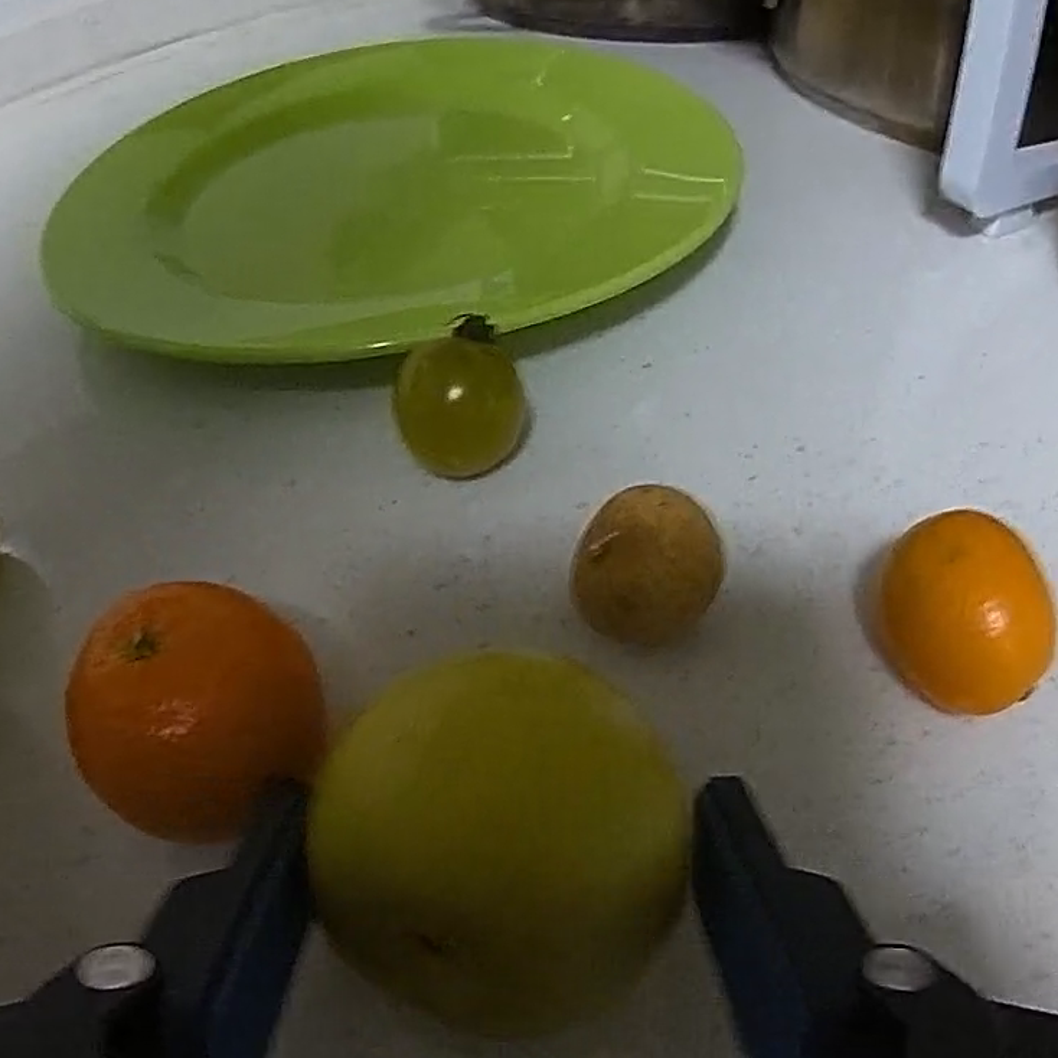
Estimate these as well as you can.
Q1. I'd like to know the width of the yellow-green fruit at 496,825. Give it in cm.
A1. 4.6 centimeters

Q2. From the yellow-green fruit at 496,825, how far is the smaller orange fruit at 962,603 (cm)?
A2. 8.7 centimeters

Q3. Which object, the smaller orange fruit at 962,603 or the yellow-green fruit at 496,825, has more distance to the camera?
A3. The smaller orange fruit

